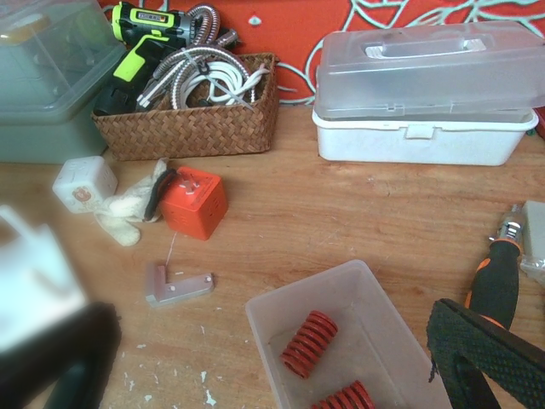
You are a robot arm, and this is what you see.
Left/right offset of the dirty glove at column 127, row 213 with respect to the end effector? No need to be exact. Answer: 18cm to the left
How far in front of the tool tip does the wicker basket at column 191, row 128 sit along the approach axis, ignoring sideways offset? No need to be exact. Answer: 40cm
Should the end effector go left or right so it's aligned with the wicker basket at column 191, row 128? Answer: left
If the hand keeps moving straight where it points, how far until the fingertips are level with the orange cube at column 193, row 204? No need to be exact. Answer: 26cm
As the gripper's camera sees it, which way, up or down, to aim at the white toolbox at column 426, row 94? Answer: up
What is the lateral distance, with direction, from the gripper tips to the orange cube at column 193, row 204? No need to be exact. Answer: 9cm to the left
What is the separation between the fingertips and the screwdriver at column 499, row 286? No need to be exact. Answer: 29cm
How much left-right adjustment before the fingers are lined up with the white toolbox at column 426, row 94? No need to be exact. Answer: 18cm to the right
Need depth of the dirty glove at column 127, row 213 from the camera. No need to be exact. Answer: 40cm
